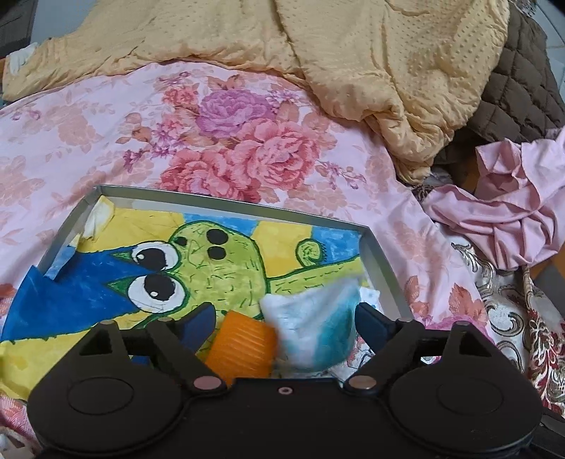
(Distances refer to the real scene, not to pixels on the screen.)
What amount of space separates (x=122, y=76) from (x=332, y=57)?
1.387ft

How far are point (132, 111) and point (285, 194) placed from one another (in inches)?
11.16

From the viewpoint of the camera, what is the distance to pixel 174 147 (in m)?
0.348

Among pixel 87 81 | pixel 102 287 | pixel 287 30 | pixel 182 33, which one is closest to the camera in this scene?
pixel 102 287

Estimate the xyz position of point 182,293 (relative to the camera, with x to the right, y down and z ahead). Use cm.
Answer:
(-9.4, 4.6, 22.4)

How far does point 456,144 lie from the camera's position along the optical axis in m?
0.502

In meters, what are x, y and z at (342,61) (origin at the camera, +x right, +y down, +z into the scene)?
(0.120, -0.384, 0.452)

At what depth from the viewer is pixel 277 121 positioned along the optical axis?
0.424 meters

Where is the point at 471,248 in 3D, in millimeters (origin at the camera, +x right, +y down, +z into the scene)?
(299, 8, 349)

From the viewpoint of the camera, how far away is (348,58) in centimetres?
47.3

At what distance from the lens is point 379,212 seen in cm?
41.7

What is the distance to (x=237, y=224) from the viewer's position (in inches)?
11.83

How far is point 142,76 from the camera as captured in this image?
0.366 metres

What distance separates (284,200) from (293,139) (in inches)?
4.90

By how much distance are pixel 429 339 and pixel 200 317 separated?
0.371 feet

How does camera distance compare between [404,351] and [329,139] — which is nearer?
[404,351]

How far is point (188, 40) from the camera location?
0.385 metres

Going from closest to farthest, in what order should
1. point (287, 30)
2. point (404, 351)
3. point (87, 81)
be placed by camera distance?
point (404, 351), point (87, 81), point (287, 30)

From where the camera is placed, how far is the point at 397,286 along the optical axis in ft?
0.875

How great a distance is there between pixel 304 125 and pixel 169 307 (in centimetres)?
37.4

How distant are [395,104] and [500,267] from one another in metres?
0.327

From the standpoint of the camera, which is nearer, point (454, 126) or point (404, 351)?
point (404, 351)

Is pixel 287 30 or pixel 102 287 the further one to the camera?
pixel 287 30
